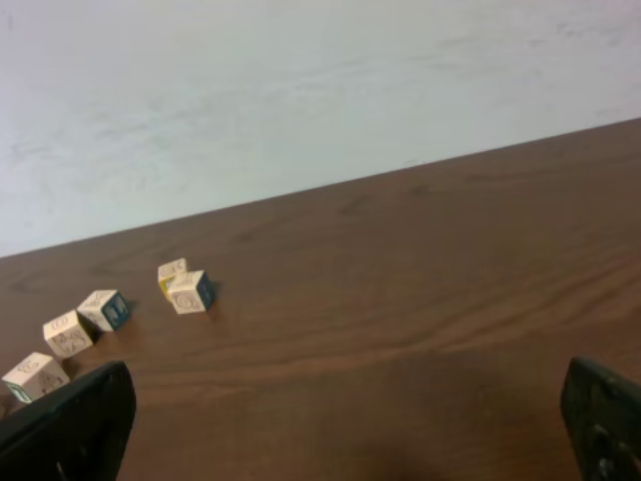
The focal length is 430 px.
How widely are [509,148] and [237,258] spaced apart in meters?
0.393

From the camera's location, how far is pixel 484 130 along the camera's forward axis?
578 millimetres

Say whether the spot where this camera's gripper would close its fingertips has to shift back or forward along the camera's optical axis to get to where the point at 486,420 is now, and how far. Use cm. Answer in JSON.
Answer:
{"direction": "forward", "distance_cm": 16.4}

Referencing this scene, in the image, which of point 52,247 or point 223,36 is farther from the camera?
point 52,247

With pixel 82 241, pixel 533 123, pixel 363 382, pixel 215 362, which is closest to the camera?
pixel 363 382

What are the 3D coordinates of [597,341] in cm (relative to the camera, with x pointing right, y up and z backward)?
(19.0, -6.9, -28.6)

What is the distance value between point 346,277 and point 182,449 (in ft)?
0.660

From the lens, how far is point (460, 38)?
0.519 meters

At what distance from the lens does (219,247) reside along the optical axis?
20.96 inches

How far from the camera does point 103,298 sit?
433 millimetres

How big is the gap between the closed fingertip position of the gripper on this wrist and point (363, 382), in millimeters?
223

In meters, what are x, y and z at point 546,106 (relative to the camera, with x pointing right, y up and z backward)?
(0.303, 0.180, -0.563)

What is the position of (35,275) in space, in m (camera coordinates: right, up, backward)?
(-0.375, -0.047, -0.583)

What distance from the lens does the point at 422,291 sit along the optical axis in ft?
1.224

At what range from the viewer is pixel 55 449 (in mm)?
73

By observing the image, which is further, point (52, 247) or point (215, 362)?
point (52, 247)

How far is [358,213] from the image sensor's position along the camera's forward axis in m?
0.524

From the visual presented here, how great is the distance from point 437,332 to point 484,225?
0.160 metres

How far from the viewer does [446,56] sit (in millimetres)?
531

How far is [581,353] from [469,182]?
0.286 meters

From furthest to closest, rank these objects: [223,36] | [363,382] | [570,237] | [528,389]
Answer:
[223,36], [570,237], [363,382], [528,389]

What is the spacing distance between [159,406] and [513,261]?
31.7 cm

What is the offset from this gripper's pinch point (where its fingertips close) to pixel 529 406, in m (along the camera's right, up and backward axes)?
(0.124, -0.067, -0.164)

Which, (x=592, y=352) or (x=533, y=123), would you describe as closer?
(x=592, y=352)

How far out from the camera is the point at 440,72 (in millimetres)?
540

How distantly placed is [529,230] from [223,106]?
15.45 inches

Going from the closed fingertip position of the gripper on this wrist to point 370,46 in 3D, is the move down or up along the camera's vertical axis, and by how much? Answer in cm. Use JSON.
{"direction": "up", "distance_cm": 27.1}
